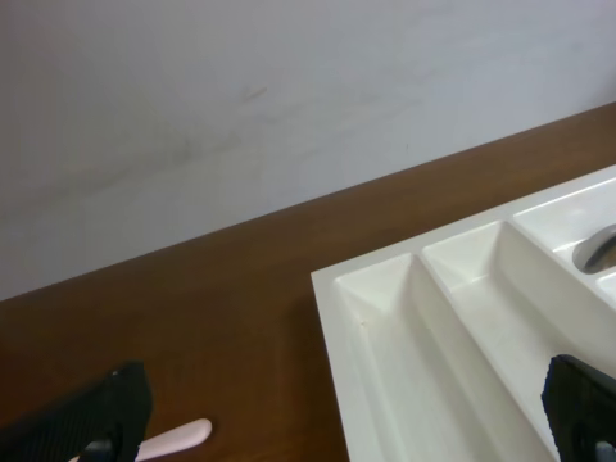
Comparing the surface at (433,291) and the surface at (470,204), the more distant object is the surface at (470,204).
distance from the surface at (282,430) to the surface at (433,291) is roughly 15.4cm
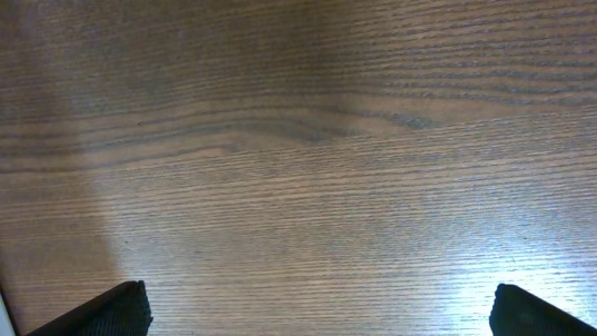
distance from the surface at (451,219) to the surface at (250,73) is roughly 12.5cm
